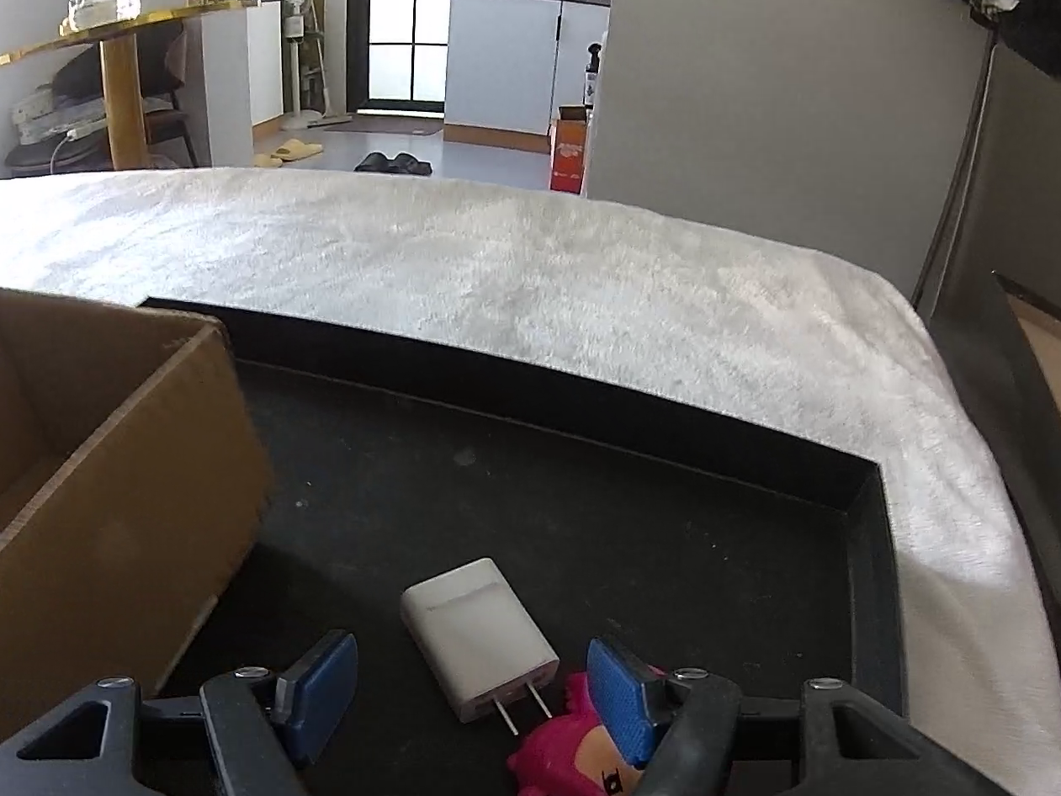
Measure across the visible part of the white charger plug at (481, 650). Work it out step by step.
Real span ≈ 3.5 cm
Opposite edges: (436, 676), (534, 622)
Apparent span = √((534 − 436)² + (676 − 622)²) = 112 px
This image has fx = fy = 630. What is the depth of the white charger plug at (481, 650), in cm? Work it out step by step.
Distance = focal length × real span / apparent span = 630 × 3.5 / 112 = 19.7 cm
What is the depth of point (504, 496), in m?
0.252
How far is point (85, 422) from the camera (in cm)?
22.3
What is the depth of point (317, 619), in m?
0.208
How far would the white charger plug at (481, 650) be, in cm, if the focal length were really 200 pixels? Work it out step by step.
Distance = focal length × real span / apparent span = 200 × 3.5 / 112 = 6.2 cm
